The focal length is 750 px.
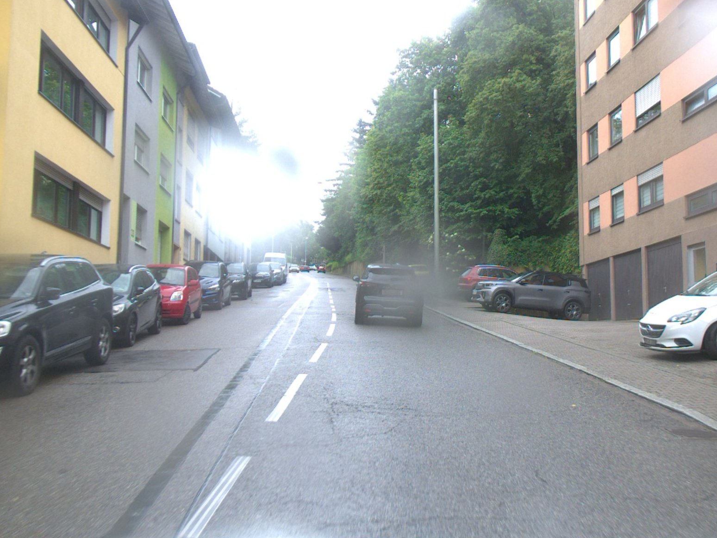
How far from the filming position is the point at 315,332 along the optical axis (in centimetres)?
1713

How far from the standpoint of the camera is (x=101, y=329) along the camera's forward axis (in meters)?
11.8

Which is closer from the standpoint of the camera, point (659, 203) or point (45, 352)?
point (45, 352)

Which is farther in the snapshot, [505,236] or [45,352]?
[505,236]

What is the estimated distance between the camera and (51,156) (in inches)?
726

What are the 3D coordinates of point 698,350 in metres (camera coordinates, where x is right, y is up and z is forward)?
(5.40, -1.24, 11.64)

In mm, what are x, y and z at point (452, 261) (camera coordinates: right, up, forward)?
(4916, 376, 38900)

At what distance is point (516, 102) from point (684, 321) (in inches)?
969

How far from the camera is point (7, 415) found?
8.07m

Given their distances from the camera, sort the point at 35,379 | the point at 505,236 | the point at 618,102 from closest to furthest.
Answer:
the point at 35,379 → the point at 618,102 → the point at 505,236

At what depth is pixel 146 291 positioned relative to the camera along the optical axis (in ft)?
50.6

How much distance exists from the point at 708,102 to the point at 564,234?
20.6m

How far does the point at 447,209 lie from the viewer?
39.3 meters

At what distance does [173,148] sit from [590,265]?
18373 millimetres

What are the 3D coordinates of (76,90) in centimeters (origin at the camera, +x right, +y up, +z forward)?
(-779, 471, 2099)

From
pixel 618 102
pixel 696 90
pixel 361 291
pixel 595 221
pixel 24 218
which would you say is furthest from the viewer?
pixel 595 221

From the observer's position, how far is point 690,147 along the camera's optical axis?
20.9m

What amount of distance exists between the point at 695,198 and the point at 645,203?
11.4 ft

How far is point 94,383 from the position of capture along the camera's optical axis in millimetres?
10046

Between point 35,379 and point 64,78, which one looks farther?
point 64,78

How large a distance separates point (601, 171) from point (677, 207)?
6.20 metres

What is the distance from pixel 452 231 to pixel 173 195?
14332mm

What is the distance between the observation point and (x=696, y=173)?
2052 cm
